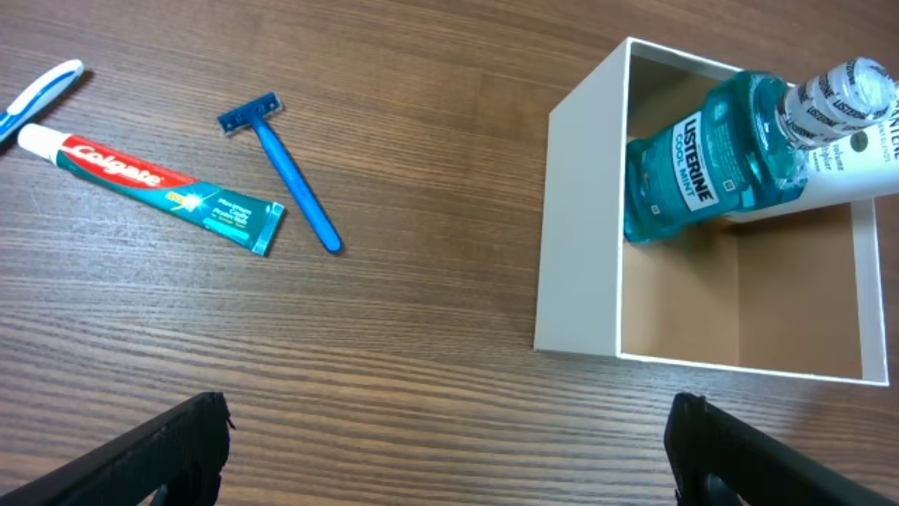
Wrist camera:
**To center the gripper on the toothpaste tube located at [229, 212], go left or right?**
left

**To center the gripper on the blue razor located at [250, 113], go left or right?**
left

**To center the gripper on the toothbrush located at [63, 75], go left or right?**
left

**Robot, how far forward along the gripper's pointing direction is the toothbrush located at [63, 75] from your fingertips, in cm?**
22.2 cm

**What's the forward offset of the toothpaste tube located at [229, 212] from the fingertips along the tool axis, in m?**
0.191 m

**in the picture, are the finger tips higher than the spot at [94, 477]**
yes

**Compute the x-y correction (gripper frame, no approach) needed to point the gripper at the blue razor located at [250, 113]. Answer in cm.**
left 12.9 cm and up 2.5 cm

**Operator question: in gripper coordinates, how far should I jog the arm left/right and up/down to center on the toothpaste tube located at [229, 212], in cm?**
left 13.6 cm and down 2.8 cm

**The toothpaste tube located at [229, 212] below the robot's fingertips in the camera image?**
no

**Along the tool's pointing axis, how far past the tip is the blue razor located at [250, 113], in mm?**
233 mm

